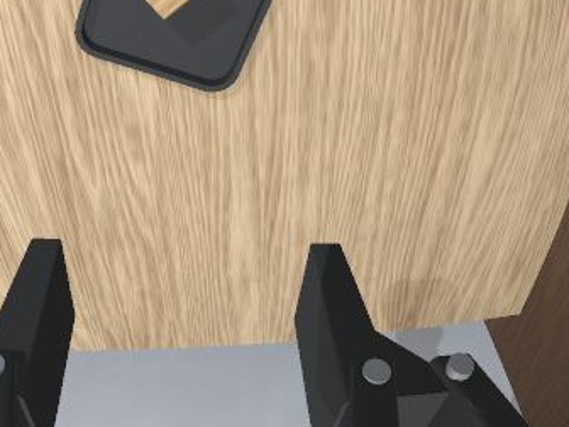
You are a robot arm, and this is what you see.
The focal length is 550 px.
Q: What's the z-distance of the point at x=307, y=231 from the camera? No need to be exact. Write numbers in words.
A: Four hundred eighty-four millimetres.
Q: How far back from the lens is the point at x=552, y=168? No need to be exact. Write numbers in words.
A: Four hundred seventy-seven millimetres.
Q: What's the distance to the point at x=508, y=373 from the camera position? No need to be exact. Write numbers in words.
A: Two thousand two hundred sixty-two millimetres.
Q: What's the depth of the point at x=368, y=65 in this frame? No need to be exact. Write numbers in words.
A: Three hundred eighty-nine millimetres.
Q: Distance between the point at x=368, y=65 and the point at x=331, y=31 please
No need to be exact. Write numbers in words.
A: Forty millimetres.
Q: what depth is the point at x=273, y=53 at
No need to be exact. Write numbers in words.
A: Three hundred seventy-three millimetres.
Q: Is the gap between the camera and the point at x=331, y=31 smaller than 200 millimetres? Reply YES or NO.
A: NO.
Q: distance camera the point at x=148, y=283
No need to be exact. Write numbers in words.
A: Five hundred two millimetres.
